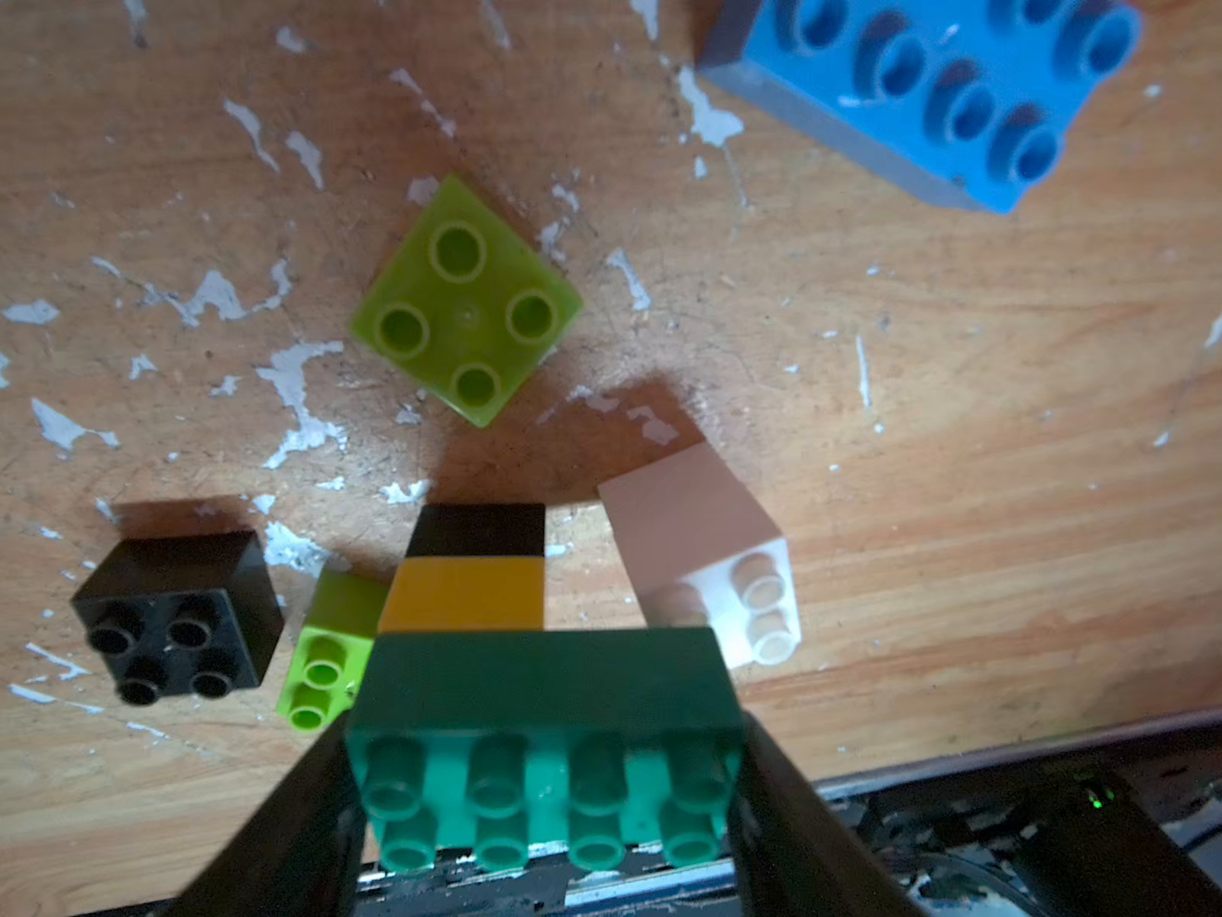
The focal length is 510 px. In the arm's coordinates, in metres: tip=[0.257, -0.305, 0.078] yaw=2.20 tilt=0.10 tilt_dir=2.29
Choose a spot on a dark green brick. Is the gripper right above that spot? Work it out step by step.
Dark green brick: at (543, 686)
Going straight down, the gripper lands at: (540, 735)
Offset right in the picture ≈ 0.001 m
Offset up in the picture ≈ 0.017 m
Picture right, in the arm's axes = (cos(yaw), sin(yaw)) = (cos(2.20), sin(2.20)) = (-0.589, 0.808)
Picture up, in the arm's axes = (-sin(yaw), cos(yaw)) = (-0.808, -0.589)
Move = offset right · picture right + offset up · picture up = 0.001 · (-0.589, 0.808) + 0.017 · (-0.808, -0.589) = (-0.014, -0.009) m
New position = tip + move = (0.257, -0.305) + (-0.014, -0.009) = (0.243, -0.314) m
Length of the move = √((-0.014)² + (-0.009)²) = 0.017 m
Lined up (within 0.02 m)? 0.017 < 0.02, so yes
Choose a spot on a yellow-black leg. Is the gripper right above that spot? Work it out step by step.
Yellow-black leg: at (468, 587)
Going straight down, the gripper lands at: (540, 735)
Offset right in the picture ≈ -0.013 m
Offset up in the picture ≈ 0.007 m
Picture right, in the arm's axes = (cos(yaw), sin(yaw)) = (cos(2.20), sin(2.20)) = (-0.589, 0.808)
Picture up, in the arm's axes = (-sin(yaw), cos(yaw)) = (-0.808, -0.589)
Move = offset right · picture right + offset up · picture up = -0.013 · (-0.589, 0.808) + 0.007 · (-0.808, -0.589) = (0.002, -0.015) m
New position = tip + move = (0.257, -0.305) + (0.002, -0.015) = (0.259, -0.320) m
Length of the move = √(0.002² + (-0.015)²) = 0.015 m
Lined up (within 0.02 m)? 0.015 < 0.02, so yes
